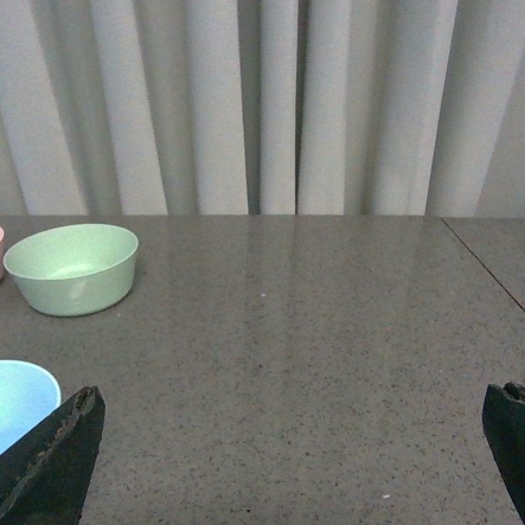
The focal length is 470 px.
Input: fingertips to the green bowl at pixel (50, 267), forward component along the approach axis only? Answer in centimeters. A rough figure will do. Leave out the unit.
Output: 34
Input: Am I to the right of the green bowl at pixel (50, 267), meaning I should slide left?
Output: yes
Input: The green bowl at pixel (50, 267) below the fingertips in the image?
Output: no
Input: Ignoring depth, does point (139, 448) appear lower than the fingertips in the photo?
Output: yes
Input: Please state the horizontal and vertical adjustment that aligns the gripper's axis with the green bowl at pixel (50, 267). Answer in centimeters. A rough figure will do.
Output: left: 20 / down: 15
